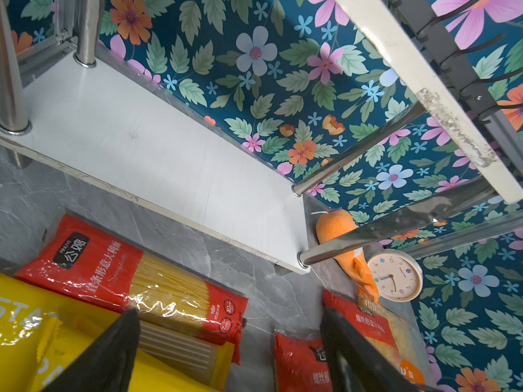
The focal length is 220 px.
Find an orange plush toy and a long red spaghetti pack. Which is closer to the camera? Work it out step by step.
Orange plush toy: pixel (336, 222), depth ≈ 52.8 cm
Long red spaghetti pack: pixel (86, 265), depth ≈ 25.8 cm
Compare the depths: 25.8 < 52.8
Answer: long red spaghetti pack
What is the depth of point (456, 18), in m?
0.383
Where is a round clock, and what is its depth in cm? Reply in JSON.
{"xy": [398, 275], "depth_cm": 58.6}
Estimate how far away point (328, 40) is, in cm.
44.0
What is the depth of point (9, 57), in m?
0.189
